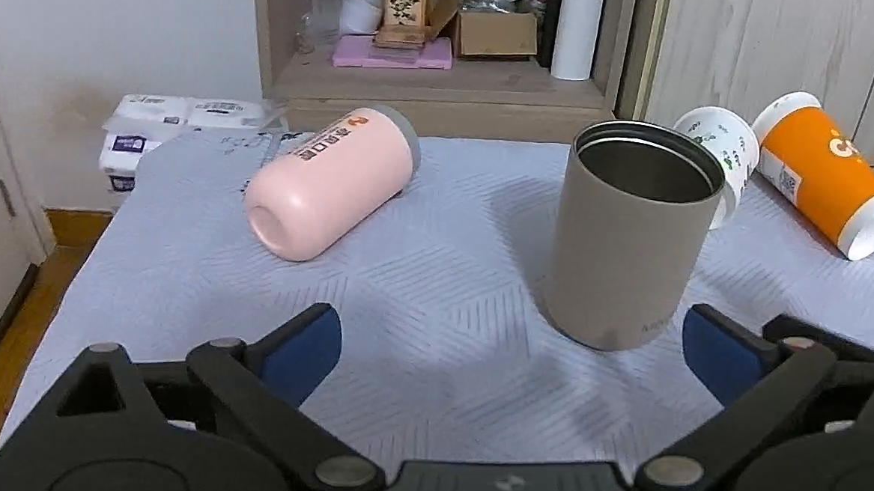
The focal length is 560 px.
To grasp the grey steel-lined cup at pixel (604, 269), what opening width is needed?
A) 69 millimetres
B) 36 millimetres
A)

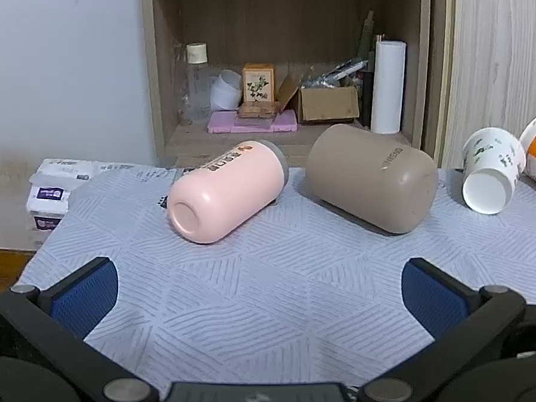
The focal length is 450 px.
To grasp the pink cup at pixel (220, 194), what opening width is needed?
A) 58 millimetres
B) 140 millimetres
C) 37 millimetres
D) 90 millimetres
A)

